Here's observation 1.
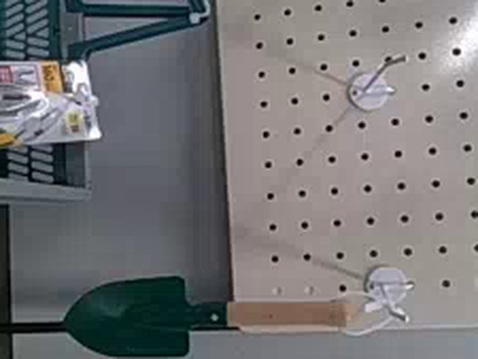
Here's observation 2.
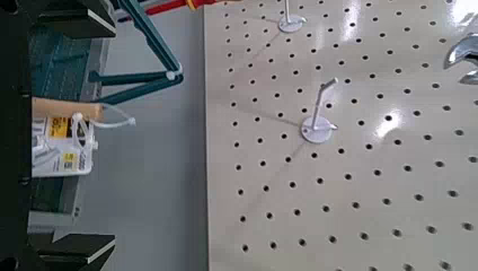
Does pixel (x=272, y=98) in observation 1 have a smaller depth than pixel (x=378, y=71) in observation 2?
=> no
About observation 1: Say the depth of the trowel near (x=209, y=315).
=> 0.339 m
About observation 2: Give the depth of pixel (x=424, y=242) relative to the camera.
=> 0.217 m
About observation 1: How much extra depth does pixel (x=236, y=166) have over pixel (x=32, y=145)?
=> 0.089 m
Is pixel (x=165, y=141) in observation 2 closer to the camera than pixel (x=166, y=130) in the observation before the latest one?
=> yes
